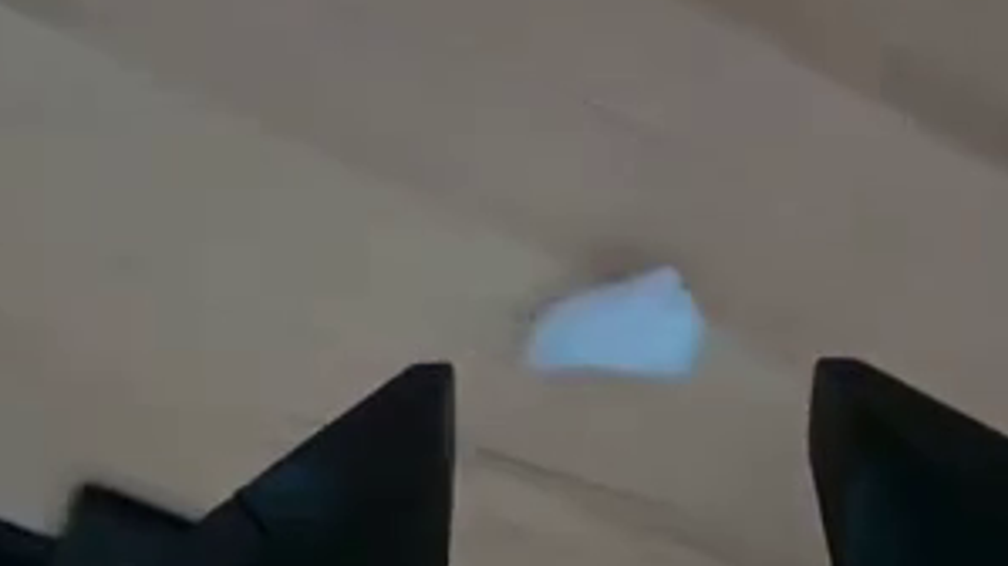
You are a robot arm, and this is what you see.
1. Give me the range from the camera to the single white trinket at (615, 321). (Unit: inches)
Roughly 6.8 in.
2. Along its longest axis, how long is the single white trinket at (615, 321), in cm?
Estimated 2.7 cm.
